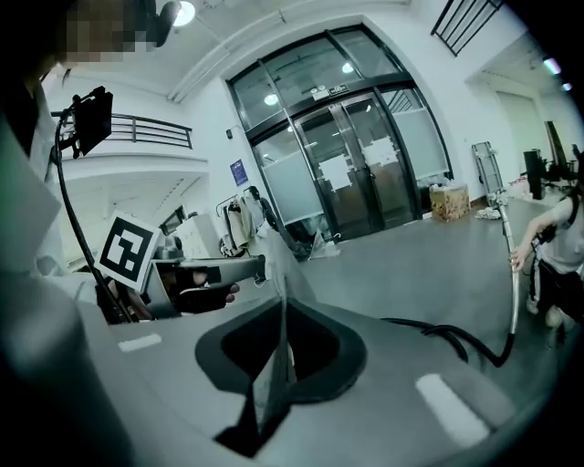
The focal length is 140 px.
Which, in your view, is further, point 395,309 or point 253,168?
point 253,168

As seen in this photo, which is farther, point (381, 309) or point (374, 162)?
point (374, 162)

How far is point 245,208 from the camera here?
6.850 feet

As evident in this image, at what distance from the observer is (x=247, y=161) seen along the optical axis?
2.321 meters

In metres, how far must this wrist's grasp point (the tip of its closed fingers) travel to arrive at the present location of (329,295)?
1.448

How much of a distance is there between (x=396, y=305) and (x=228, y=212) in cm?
258.0

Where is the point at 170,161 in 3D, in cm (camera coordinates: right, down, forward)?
(-222.8, -129.4, 193.4)

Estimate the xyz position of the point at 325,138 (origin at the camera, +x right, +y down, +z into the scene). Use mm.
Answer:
(619, -1611, 2086)

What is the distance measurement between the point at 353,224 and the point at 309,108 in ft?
7.335

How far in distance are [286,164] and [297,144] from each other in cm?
42.2

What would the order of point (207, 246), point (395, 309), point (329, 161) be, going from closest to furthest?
point (395, 309) → point (329, 161) → point (207, 246)

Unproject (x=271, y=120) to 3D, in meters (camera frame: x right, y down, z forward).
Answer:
(-0.340, -2.082, 2.185)

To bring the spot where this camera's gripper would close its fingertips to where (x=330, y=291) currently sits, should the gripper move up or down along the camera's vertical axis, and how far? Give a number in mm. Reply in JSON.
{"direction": "down", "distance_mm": 601}

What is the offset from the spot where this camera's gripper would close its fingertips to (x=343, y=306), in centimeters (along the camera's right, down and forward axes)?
(50.4, 63.8, 102.5)

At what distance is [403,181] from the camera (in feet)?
6.159

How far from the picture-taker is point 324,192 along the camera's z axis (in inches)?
93.56

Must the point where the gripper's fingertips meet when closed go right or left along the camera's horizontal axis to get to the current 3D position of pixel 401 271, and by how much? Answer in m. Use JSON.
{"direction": "right", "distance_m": 1.165}

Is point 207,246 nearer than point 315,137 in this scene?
No

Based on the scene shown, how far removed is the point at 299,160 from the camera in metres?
2.352

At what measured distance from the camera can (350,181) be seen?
2.177 meters

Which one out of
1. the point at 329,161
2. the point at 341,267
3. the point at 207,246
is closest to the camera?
the point at 341,267

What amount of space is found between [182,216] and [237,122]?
137.61 inches

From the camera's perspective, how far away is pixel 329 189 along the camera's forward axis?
233.0cm

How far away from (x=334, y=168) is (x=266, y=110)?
1.824m

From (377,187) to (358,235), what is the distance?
0.927m

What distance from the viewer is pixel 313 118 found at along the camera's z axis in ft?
6.620

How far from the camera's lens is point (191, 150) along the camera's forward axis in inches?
98.28
